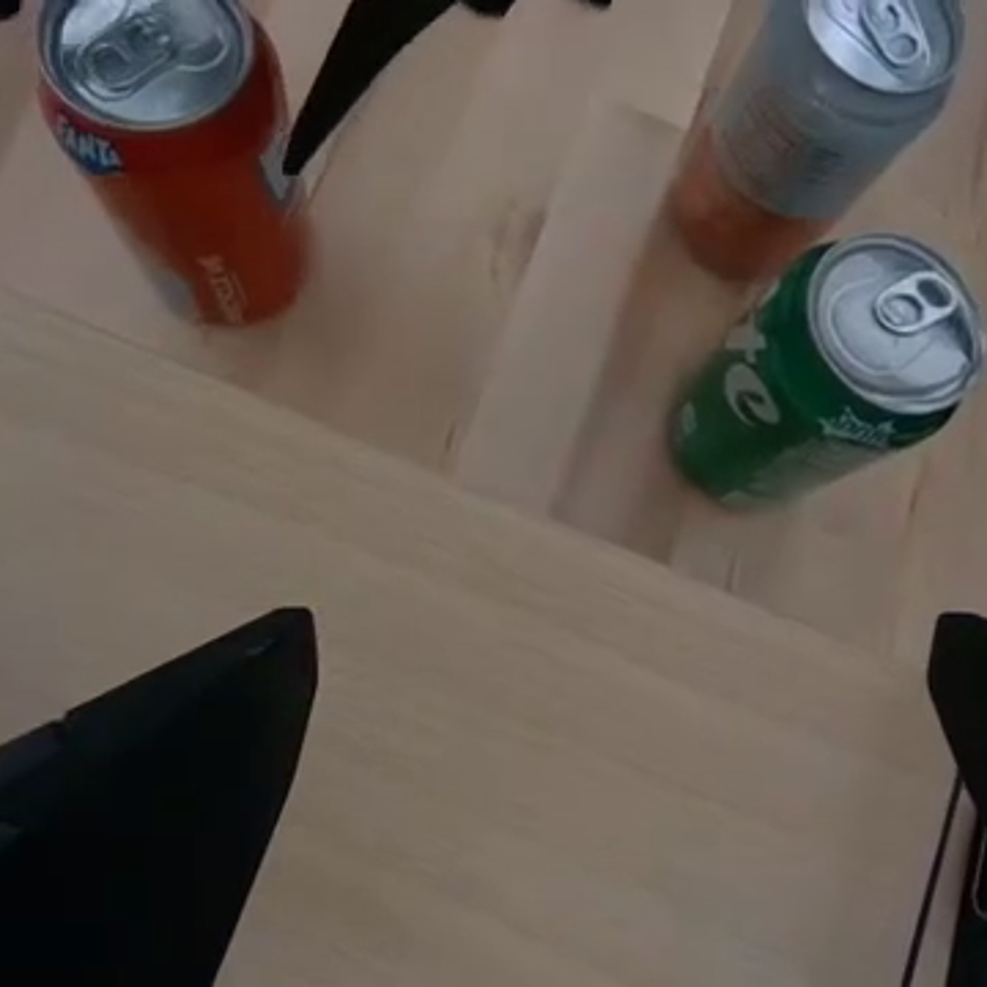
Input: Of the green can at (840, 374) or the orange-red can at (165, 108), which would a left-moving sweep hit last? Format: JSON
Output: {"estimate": "the orange-red can"}
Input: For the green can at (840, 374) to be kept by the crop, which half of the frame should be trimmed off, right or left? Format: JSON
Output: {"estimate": "left"}
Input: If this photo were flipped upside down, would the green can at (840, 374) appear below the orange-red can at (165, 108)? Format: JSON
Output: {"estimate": "no"}
